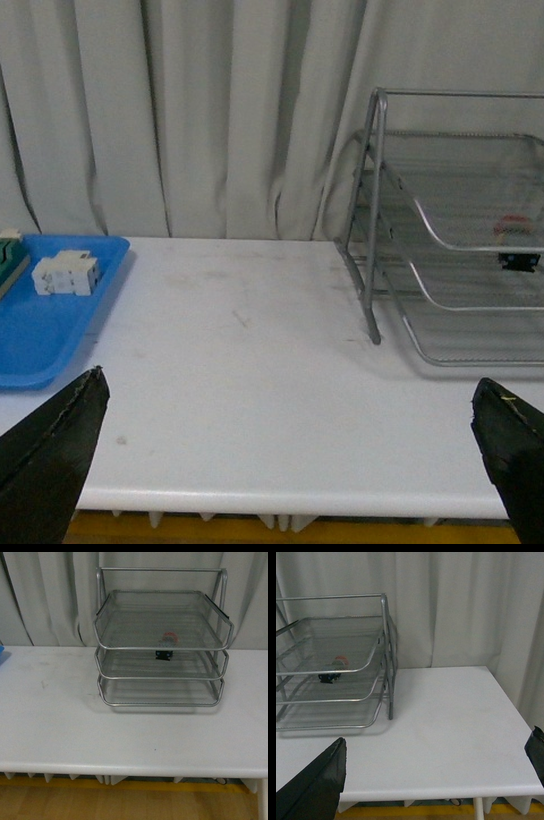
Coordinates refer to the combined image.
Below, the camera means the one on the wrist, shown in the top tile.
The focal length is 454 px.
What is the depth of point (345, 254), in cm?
72.0
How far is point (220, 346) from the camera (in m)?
0.525
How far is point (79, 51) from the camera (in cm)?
59.3
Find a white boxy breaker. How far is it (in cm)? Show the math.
Position in the image: (66, 274)
Edge pixels: (32, 273), (100, 273)
Span in the image = 100 - 32 = 68 px
Real span: about 8.7 cm
Depth = focal length * real span / span in the image = 454 * 8.7 / 68 = 58.1 cm
